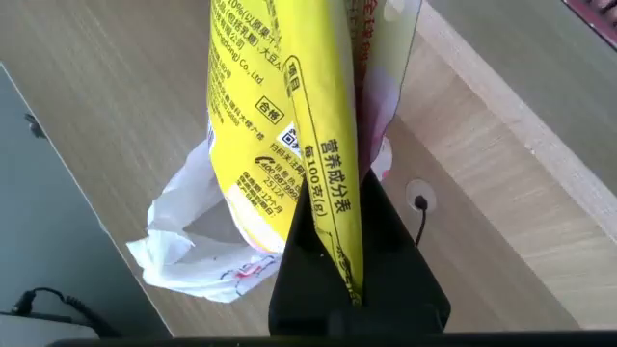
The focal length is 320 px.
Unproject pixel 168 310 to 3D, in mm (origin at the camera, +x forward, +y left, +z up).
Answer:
(327, 147, -146)

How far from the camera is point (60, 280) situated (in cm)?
79.1

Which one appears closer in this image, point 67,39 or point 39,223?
point 67,39

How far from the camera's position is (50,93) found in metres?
0.37

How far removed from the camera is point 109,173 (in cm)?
35.7

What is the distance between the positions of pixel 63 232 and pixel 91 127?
639mm

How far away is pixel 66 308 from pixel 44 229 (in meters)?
0.21

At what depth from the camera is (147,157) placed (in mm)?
376

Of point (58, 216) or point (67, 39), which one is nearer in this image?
point (67, 39)

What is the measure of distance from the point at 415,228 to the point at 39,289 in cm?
90.8

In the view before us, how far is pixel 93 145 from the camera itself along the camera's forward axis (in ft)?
1.20

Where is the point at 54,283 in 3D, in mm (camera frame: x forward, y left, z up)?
(785, 642, -284)

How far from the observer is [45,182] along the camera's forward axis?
0.85m

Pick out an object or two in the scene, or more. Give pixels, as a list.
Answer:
- shopping bag [197,240]
- pouch [288,135]

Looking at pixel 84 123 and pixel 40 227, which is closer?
pixel 84 123

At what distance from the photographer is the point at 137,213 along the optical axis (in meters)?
0.35

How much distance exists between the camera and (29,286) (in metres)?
0.77

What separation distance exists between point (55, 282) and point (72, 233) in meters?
0.12
